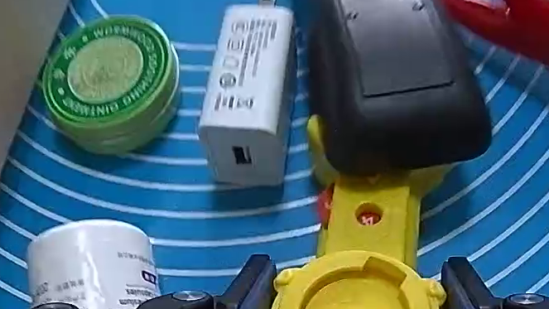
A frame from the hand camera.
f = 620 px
Would it be wrong to say the black remote is in the left half of the picture?
=> Yes
So that the arms' paths don't cross, which object should the left-hand arm in the image handle, the white jar or the black remote?
=> The white jar
What sign is the white jar's horizontal offset from centre if leftward counts as positive, negative or positive?
=> Positive
Sliding a ruler held flat across the picture from its top edge downward, which of the white jar or the black remote does the ruler reach first?
=> The black remote
